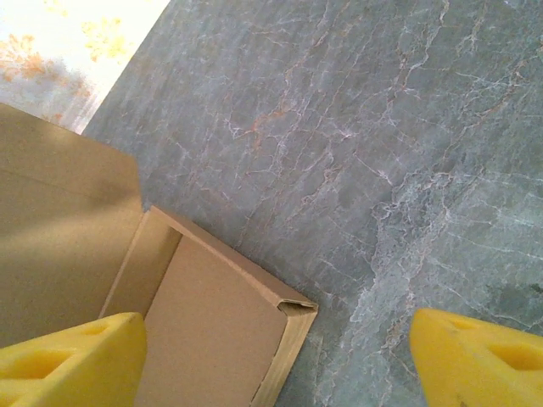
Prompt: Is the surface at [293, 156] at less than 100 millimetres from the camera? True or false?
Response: False

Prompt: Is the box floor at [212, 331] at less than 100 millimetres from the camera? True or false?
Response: False

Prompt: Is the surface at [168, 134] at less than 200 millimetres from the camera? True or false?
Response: False

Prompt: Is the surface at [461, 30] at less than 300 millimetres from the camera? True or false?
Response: True

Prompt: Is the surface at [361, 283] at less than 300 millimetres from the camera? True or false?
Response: True

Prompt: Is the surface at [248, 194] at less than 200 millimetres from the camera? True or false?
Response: False

